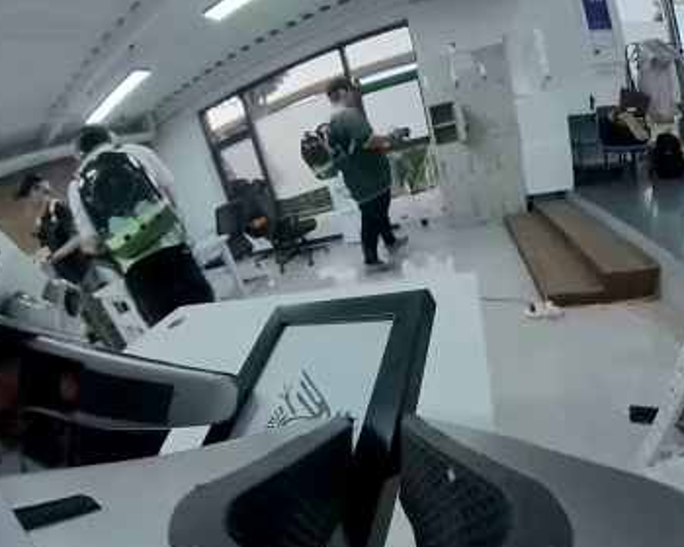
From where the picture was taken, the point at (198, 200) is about 16.8 ft away.
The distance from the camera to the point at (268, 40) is 11.4 ft.
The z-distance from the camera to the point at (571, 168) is 8.0 ft.
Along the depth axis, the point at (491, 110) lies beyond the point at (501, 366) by 4.3 ft.
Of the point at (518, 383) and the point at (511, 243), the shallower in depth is the point at (518, 383).
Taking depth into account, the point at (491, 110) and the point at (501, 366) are 8.6 ft apart.
